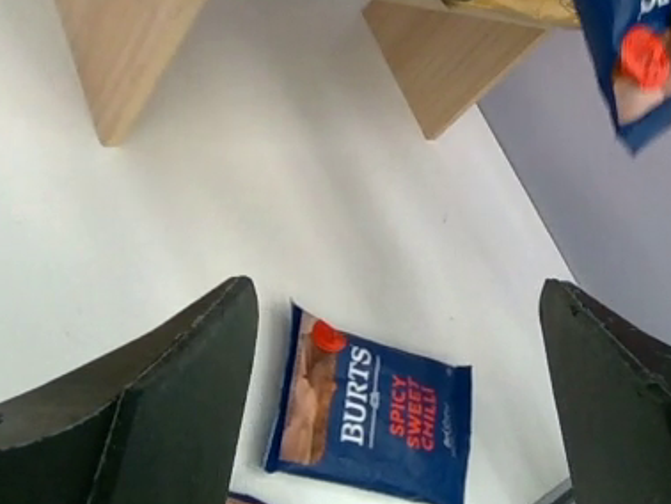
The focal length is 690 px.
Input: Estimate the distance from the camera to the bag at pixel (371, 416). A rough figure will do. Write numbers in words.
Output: Fifty-five centimetres.
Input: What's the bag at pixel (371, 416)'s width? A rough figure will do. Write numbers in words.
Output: Twelve centimetres.
